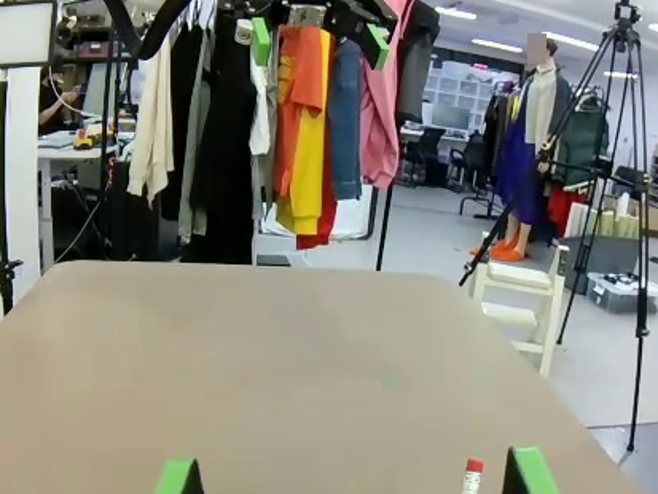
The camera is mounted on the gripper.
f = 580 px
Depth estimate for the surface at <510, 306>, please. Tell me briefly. 3.01 meters.
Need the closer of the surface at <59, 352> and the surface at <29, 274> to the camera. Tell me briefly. The surface at <59, 352> is the nearer one.
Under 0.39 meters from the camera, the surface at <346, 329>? No
